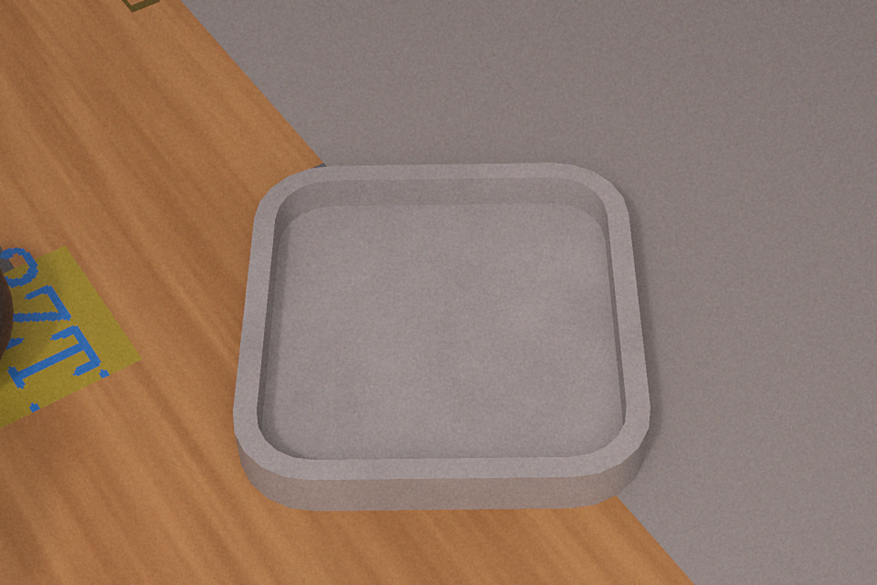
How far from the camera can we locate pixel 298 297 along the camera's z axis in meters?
0.393

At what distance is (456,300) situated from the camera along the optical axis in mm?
392

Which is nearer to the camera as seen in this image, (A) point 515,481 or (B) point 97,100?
(A) point 515,481

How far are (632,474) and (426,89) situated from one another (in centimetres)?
14.7

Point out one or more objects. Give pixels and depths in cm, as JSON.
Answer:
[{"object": "tray", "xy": [441, 340], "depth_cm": 38.3}]

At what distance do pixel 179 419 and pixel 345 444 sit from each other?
0.139ft

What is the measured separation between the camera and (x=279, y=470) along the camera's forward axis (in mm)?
347

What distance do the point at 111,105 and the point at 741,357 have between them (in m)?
0.196

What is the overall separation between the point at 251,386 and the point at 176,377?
0.091 ft

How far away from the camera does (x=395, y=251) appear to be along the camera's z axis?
0.403m

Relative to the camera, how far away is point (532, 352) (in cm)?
38.0

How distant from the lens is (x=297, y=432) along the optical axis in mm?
365

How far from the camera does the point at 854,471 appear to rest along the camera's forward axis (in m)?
0.359

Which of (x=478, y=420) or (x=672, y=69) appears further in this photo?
(x=672, y=69)

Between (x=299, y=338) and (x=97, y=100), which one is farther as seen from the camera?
(x=97, y=100)

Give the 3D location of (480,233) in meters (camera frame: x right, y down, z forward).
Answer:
(0.011, -0.016, 0.407)

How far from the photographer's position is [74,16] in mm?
475

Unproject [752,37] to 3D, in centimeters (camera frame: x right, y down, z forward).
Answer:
(9.4, -7.7, 46.2)
